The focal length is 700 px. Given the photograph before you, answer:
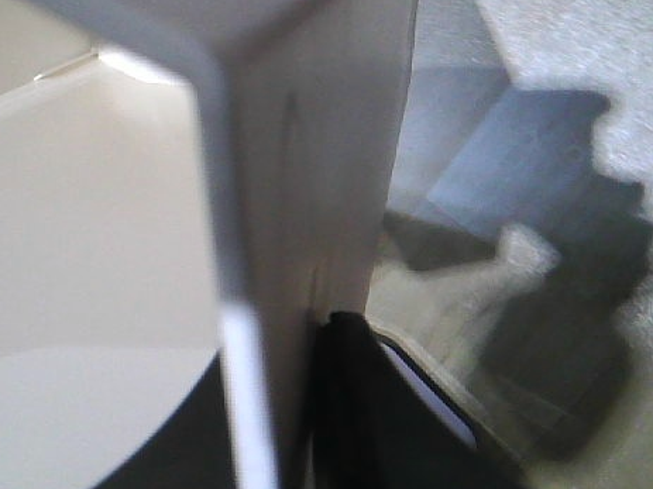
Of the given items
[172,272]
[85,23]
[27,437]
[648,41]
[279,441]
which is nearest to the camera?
[85,23]

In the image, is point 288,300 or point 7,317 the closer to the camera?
point 288,300

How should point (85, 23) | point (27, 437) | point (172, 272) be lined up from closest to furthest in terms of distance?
point (85, 23)
point (27, 437)
point (172, 272)

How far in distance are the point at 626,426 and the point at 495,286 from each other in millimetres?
175

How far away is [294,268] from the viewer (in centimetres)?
10.3

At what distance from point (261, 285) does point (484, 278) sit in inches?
26.00

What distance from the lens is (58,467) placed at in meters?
0.238

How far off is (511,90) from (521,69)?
0.073 feet

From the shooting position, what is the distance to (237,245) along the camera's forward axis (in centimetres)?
7.6

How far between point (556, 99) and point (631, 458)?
0.356 m

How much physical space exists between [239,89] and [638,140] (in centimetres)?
66.1

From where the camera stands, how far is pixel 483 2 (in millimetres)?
685

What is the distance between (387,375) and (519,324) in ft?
2.132

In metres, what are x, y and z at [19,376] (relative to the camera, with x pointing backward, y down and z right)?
(-0.265, 0.050, -0.116)

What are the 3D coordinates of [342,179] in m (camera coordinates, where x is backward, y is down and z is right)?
(-0.144, -0.013, 0.003)

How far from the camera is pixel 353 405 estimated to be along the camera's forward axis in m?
0.092

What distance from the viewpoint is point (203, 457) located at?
0.250 ft

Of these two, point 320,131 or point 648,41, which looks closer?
point 320,131

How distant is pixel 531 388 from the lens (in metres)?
0.730

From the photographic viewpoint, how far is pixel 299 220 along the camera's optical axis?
104 mm

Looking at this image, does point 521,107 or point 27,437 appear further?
point 521,107

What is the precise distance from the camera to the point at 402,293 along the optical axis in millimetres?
764

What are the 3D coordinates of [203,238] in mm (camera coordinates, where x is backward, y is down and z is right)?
(-369, -3, -65)
